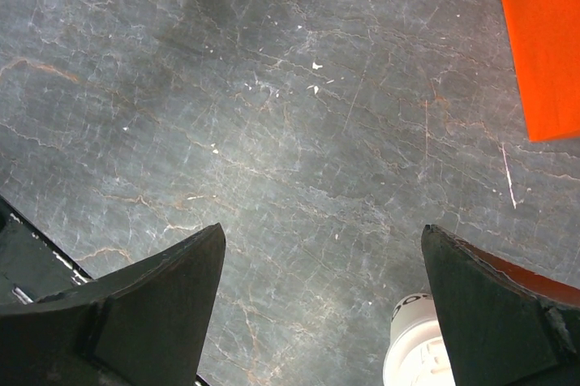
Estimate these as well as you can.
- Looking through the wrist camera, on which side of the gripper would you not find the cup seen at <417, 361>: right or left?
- Left.
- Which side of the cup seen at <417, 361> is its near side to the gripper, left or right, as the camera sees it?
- Left.
